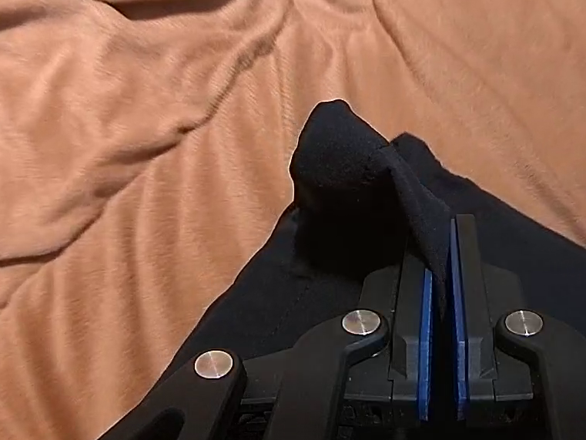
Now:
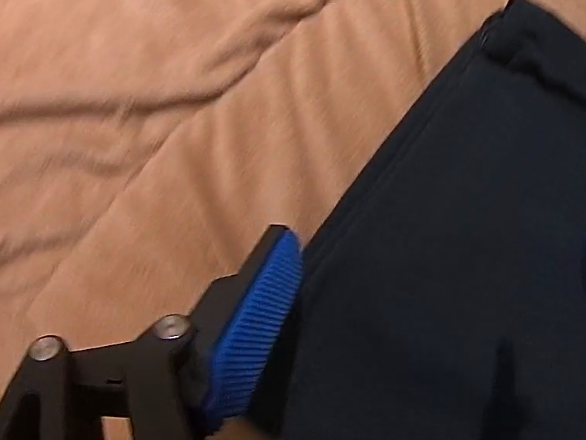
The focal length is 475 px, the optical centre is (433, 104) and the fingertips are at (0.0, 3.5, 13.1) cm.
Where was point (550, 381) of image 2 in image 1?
out of view
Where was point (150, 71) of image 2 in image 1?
[2, 214]
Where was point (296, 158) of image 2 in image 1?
[129, 332]
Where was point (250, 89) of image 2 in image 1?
[90, 247]
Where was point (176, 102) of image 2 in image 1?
[20, 259]
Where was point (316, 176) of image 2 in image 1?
[149, 356]
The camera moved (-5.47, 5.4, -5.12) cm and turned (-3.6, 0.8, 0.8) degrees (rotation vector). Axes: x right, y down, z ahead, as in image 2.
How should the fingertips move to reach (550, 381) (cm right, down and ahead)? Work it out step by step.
In image 1: out of view, so can't triangulate
Estimated depth ~ 16.5 cm
Right of the camera ~ 4.7 cm
Down from the camera ~ 11.3 cm
From the fingertips = (right, down, depth) - fingertips = (4.7, 11.3, 16.5) - (0.0, 3.5, 13.1) = (4.7, 7.8, 3.4) cm
Would closing now pinch that exact spot? no
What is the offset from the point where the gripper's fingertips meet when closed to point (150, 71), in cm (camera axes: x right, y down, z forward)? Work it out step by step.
In image 1: (2, 214)
Lens distortion: too large to triangulate
Estimated depth ~ 17.7 cm
Right of the camera ~ -12.1 cm
Down from the camera ~ -1.4 cm
From the fingertips = (right, down, depth) - fingertips = (-12.1, -1.4, 17.7) - (0.0, 3.5, 13.1) = (-12.1, -4.9, 4.6) cm
Would closing now pinch that exact spot? no
